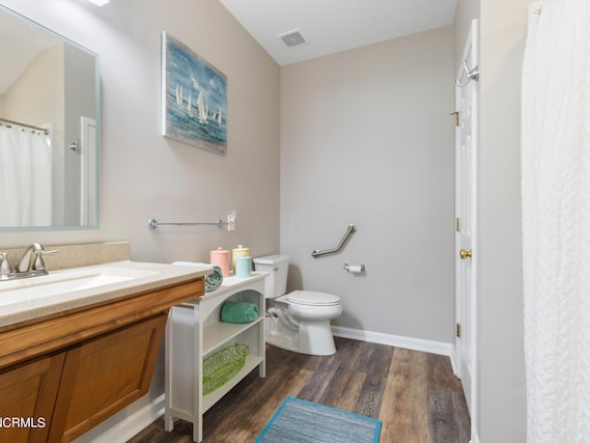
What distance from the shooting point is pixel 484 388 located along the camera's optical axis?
1.29 m

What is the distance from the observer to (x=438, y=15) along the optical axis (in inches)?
90.2

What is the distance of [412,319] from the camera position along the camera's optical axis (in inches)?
99.6

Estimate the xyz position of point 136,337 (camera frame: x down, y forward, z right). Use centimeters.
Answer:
(41, 104, -56)

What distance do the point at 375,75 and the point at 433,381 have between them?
7.98 ft

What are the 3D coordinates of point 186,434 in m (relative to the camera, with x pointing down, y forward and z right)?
(1.04, 1.45, -0.54)

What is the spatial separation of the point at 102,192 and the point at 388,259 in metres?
2.15

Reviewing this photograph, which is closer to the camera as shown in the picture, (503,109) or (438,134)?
(503,109)

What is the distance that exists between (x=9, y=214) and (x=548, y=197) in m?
1.77

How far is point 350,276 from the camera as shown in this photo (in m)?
2.72

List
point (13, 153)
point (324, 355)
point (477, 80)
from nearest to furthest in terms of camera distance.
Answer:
point (13, 153)
point (477, 80)
point (324, 355)

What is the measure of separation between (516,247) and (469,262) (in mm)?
510

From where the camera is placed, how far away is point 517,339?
48.9 inches

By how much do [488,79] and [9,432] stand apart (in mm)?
1993

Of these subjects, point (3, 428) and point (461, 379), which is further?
point (461, 379)

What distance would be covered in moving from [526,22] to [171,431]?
2.40 meters

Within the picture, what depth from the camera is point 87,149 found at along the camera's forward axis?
1.28 metres

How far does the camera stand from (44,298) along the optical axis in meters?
0.72

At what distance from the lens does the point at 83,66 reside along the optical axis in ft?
4.15

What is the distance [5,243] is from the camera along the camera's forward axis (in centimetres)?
103

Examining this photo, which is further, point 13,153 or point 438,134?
point 438,134

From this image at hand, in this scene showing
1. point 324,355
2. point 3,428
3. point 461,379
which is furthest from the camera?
point 324,355

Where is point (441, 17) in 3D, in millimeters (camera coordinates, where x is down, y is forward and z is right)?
(-1550, 2311, 1105)
